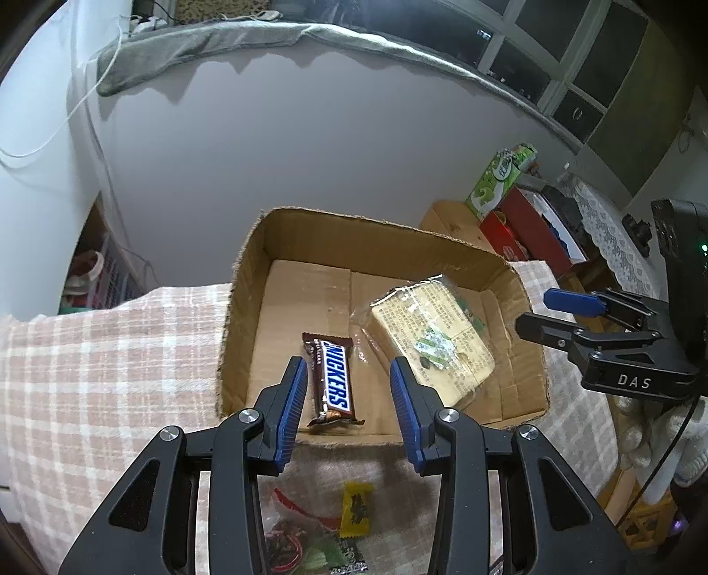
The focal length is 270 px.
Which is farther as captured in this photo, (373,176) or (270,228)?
(373,176)

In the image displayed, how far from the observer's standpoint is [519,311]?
0.236 m

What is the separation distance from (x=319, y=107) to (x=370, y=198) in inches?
12.73

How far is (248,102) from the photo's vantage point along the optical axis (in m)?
0.403

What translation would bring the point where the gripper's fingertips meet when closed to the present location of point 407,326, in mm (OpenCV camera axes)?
(46, -9, 80)

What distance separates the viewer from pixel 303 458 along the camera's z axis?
0.567ft

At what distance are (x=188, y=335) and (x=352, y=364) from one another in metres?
0.140

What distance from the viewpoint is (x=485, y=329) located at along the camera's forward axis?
0.885ft

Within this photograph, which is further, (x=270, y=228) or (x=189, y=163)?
(x=189, y=163)

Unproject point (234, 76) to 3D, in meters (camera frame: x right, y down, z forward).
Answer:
(-0.208, -0.397, 0.346)

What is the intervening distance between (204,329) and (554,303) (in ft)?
0.972

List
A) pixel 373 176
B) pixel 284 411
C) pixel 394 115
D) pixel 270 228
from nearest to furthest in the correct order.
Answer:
pixel 284 411
pixel 270 228
pixel 394 115
pixel 373 176

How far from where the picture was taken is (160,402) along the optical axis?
16.2cm

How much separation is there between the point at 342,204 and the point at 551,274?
1.808 feet

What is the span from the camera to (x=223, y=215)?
0.621m

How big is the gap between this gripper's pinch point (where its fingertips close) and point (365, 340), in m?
0.102

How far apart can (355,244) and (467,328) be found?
12.4 centimetres

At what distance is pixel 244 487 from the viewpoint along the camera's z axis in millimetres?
50

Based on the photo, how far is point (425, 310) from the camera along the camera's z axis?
217 millimetres

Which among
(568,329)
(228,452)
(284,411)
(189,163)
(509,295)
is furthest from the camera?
(189,163)

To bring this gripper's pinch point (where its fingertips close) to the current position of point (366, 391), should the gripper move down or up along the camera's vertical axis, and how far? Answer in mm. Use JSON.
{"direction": "down", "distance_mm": 43}

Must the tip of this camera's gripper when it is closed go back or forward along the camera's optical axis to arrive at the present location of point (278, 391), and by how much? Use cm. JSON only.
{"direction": "back", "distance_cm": 3.7}

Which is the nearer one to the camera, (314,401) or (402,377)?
(402,377)

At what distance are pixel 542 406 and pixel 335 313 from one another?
203mm

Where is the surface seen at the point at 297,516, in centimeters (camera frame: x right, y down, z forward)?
(-3.7, 16.0, 14.6)

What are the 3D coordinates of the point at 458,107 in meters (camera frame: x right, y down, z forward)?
(0.272, -0.464, 0.522)

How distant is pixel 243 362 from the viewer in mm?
180
